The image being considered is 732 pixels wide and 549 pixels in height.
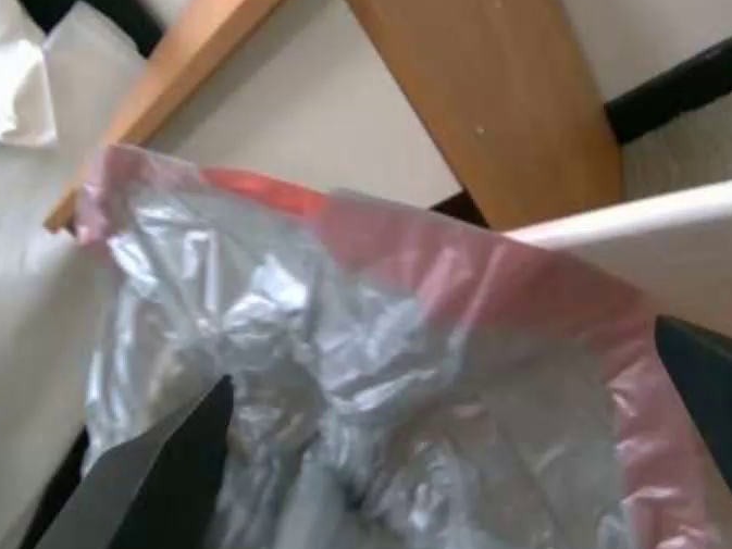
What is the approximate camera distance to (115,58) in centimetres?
71.1

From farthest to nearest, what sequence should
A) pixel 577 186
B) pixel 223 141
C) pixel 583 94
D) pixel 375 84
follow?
pixel 583 94 > pixel 577 186 > pixel 223 141 > pixel 375 84

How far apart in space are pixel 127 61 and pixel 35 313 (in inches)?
11.54

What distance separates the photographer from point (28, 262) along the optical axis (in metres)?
0.57

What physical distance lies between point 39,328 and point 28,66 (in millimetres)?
219

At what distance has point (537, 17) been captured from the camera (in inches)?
20.49

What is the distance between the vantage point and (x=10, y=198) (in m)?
0.58

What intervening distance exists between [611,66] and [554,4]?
11.6cm

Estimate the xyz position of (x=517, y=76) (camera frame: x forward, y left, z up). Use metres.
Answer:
(0.447, -0.132, 0.128)

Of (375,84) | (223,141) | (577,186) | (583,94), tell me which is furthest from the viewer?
(583,94)

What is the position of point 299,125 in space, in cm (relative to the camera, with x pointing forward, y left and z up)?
(37.1, 4.4, 7.7)

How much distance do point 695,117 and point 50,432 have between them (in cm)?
76.1

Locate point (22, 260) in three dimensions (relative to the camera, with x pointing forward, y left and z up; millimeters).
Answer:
(564, 348, 11)

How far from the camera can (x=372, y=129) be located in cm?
35.6

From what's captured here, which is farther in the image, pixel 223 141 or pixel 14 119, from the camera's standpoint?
pixel 14 119

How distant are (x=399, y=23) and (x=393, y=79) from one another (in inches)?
1.01

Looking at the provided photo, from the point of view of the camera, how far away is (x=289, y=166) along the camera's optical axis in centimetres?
39.9

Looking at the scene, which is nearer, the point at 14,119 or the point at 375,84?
the point at 375,84

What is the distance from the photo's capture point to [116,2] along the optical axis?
29.03 inches

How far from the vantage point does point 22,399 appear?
1.747 feet

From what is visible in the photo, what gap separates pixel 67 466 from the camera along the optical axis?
0.55 m

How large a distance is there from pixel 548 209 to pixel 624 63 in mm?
275
